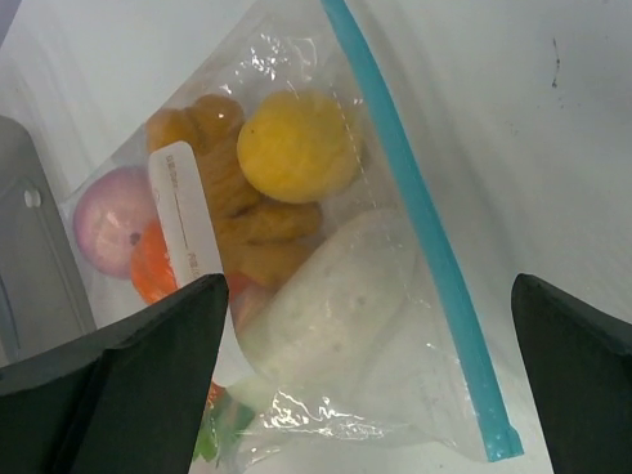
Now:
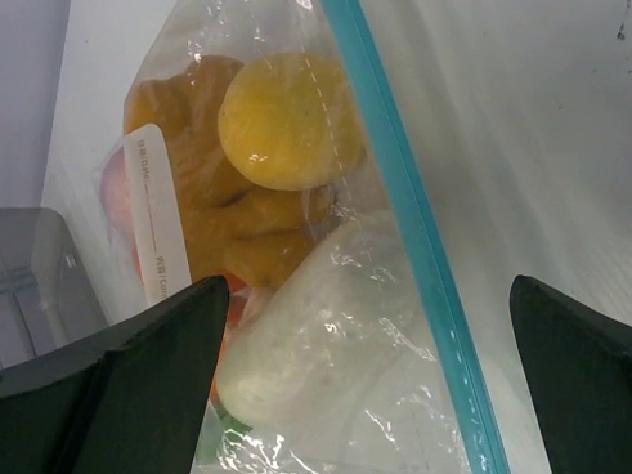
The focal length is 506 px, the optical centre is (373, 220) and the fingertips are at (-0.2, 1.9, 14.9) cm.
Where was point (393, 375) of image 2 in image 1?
[401, 338]
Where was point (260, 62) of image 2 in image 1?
[288, 94]
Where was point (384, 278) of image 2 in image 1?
[393, 258]
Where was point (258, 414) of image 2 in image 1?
[271, 386]
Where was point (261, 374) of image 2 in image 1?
[280, 344]
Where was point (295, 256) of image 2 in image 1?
[299, 256]
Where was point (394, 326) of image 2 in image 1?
[402, 297]
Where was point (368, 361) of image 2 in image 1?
[377, 329]
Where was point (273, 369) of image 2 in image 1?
[291, 339]
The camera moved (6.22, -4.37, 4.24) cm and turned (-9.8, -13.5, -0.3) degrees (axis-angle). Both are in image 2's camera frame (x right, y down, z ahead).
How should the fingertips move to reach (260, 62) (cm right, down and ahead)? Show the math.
In image 1: (288, 94)
Lens distortion: small
Corrected for the turn = (288, 94) rotated by (9.8, 13.5, 0.3) degrees = (408, -1)
Shift in x = 408 - 260 = 148 px
Pixels from centre = 408 - 373 = 35 px
Depth = (focal length * move right - pixels from centre * move ahead) / shift = (506 * 6.22 - 35 * 4.24) / 148 = (3147.32 - 148.4) / 148 = 2998.92 / 148 = 20.3 cm
Right of the camera = (x - centre x) * depth / focal length = (260 - 373) * 20.3 / 506 = -4.5 cm
Down from the camera = (y - centre y) * depth / focal length = (62 - 220) * 20.3 / 506 = -6.3 cm
Offset = (right, down, depth) - fingertips = (-4.5, -6.3, 20.3) - (-0.2, 1.9, 14.9) = (-4.3, -8.2, 5.4) cm
Between the fingers? no
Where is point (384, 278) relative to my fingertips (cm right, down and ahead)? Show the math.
In image 1: (393, 258)
Lens distortion: small
Corrected for the turn = (393, 258) rotated by (9.8, 13.5, 0.3) degrees = (516, 171)
Shift in x = 516 - 384 = 132 px
Pixels from centre = 516 - 373 = 143 px
Depth = (focal length * move right - pixels from centre * move ahead) / shift = (506 * 6.22 - 143 * 4.24) / 132 = (3147.32 - 606.32) / 132 = 2541 / 132 = 19.2 cm
Right of the camera = (x - centre x) * depth / focal length = (384 - 373) * 19.2 / 506 = 0.4 cm
Down from the camera = (y - centre y) * depth / focal length = (278 - 220) * 19.2 / 506 = 2.2 cm
Offset = (right, down, depth) - fingertips = (0.4, 2.2, 19.2) - (-0.2, 1.9, 14.9) = (0.6, 0.3, 4.3) cm
Between the fingers? no
